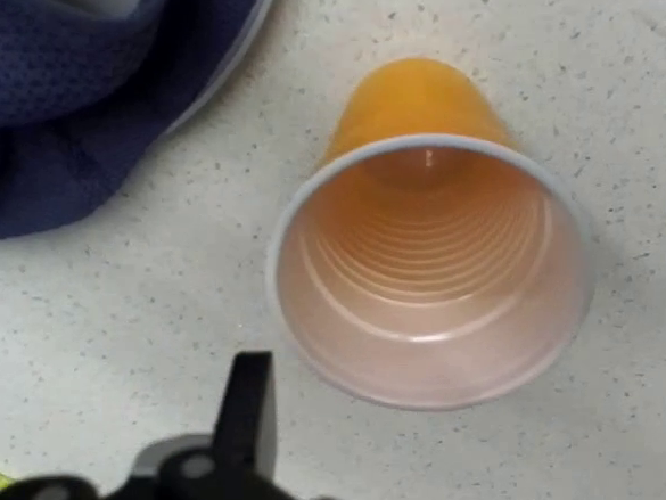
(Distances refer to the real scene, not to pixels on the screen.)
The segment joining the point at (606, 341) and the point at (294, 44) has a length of 7.6 in.
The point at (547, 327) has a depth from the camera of 10.1 in.
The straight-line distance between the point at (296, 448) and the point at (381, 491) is 2.1 in.
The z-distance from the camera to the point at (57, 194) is 13.1 in.
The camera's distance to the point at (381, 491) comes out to 17.4 in.
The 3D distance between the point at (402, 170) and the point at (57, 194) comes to 5.4 in.
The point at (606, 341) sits 15.0 in from the camera.
